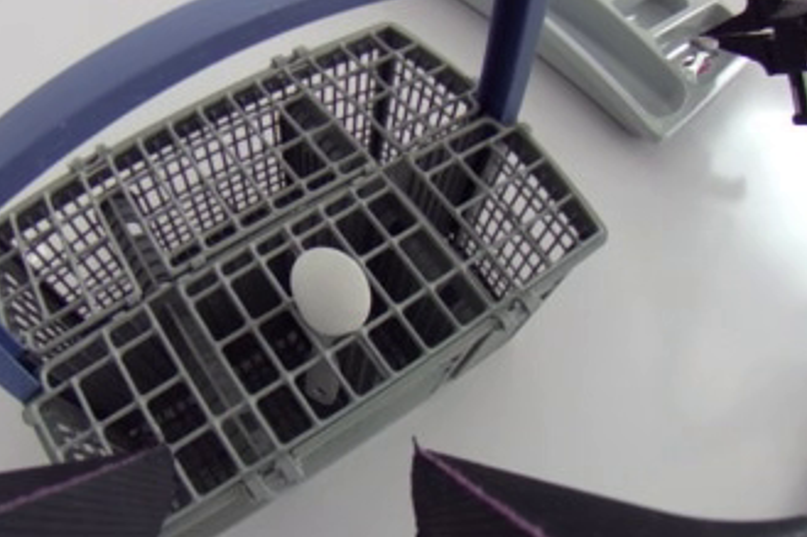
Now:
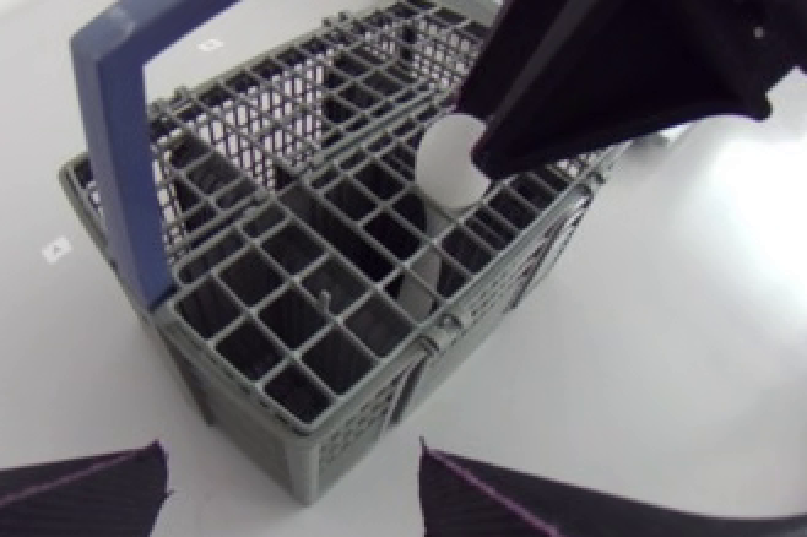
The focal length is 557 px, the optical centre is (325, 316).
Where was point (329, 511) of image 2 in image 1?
[273, 520]
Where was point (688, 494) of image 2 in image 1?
hidden
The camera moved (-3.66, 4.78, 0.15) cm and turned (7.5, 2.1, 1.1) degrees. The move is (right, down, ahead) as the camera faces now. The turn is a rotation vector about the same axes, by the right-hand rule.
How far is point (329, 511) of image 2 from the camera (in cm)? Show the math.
Same point in image 1: (273, 520)
Lens distortion: too large to triangulate
Estimated depth: about 25.3 cm
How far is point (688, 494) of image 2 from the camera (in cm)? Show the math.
Same point in image 1: hidden, so can't triangulate
Estimated depth: about 25.6 cm
